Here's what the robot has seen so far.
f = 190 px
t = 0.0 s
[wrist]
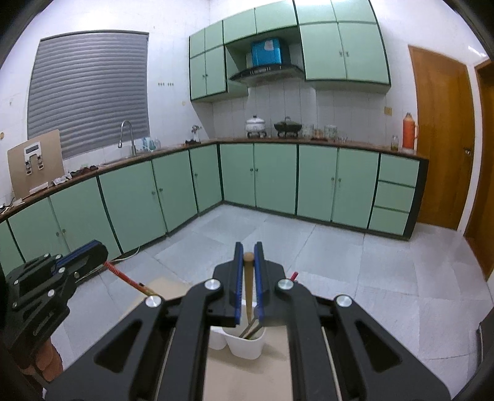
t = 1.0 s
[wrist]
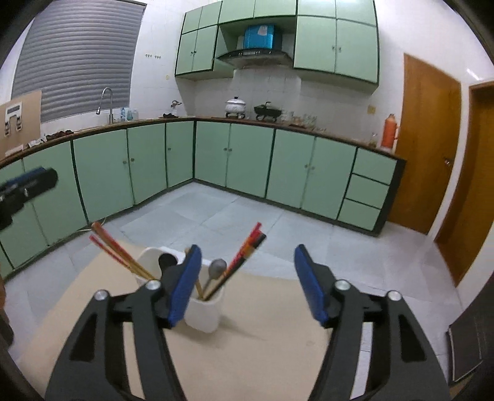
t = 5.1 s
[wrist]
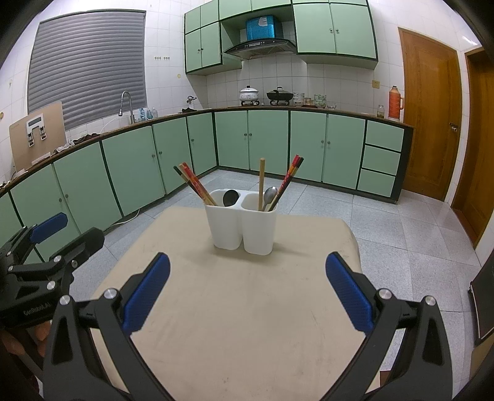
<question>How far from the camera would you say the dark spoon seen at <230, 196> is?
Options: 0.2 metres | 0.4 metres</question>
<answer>0.4 metres</answer>
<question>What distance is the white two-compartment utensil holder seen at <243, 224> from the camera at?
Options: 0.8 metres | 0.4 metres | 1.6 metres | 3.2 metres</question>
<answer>0.4 metres</answer>
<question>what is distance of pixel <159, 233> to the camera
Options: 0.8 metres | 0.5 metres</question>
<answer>0.5 metres</answer>
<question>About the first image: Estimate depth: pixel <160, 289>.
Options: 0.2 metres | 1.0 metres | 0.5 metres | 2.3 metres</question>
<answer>0.5 metres</answer>
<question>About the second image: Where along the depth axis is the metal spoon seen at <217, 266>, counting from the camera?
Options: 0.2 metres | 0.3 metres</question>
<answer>0.3 metres</answer>
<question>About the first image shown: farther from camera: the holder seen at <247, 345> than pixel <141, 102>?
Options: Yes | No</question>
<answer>No</answer>
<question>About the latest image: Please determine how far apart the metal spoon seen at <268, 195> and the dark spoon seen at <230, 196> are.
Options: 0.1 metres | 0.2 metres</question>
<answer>0.1 metres</answer>
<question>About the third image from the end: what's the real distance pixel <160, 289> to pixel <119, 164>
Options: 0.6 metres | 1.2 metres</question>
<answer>1.2 metres</answer>
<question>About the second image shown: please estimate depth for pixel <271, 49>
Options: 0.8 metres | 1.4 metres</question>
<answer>1.4 metres</answer>
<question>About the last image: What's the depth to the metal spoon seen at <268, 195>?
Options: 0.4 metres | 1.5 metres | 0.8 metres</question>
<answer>0.4 metres</answer>
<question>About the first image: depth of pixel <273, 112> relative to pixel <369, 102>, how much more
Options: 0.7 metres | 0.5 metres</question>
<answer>0.7 metres</answer>
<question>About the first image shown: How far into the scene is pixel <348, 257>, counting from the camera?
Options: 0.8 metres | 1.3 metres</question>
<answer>1.3 metres</answer>
